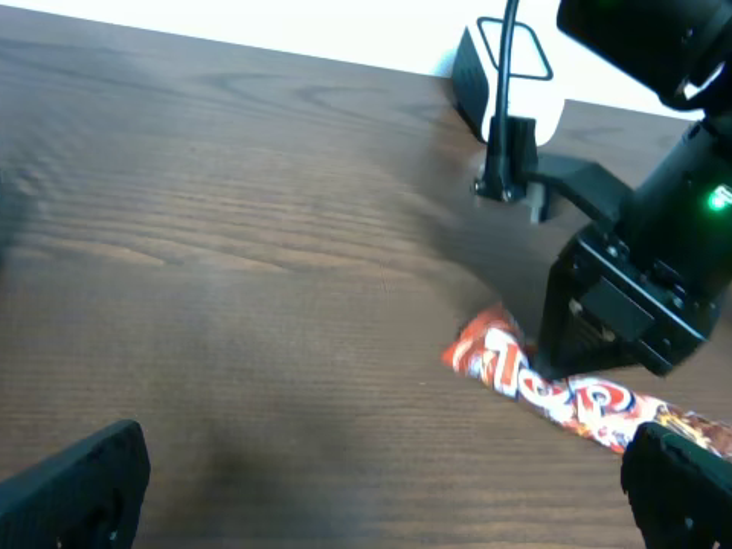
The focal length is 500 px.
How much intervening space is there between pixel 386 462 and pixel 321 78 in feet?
1.391

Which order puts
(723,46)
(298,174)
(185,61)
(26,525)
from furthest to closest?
(185,61)
(298,174)
(723,46)
(26,525)

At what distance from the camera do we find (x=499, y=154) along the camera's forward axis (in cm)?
24.1

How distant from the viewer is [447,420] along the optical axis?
0.873 ft

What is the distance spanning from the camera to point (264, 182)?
1.261ft

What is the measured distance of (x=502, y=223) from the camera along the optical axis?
0.407m

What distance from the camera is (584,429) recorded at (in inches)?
10.45

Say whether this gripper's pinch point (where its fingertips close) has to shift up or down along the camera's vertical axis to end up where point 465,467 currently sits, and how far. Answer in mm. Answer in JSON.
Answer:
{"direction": "down", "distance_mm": 64}

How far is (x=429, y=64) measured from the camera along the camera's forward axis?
0.593 metres

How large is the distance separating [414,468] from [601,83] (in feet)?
1.949

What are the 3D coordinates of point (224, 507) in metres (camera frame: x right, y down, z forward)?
(-0.061, 0.100, 0.215)

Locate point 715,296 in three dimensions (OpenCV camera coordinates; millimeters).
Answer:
(148, 9, 203)

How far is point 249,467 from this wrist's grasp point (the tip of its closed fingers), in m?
0.155

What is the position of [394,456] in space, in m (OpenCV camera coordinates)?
(0.014, 0.091, 0.245)

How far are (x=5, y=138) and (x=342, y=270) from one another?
264 mm

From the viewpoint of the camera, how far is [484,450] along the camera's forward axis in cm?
25.7

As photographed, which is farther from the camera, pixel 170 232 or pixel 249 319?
pixel 170 232

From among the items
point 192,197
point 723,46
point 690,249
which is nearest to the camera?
point 723,46

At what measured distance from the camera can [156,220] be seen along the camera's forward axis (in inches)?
13.05

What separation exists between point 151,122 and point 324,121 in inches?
5.87

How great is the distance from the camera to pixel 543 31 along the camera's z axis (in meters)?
0.576

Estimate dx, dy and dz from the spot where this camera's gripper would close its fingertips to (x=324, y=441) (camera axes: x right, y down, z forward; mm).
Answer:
(-23, 48, 149)

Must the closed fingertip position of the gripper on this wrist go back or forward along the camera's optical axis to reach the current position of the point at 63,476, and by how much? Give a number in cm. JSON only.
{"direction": "back", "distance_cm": 1.9}

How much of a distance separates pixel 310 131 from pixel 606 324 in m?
0.320

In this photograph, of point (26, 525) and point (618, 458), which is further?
point (618, 458)

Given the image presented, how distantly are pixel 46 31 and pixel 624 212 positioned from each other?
1.795 feet
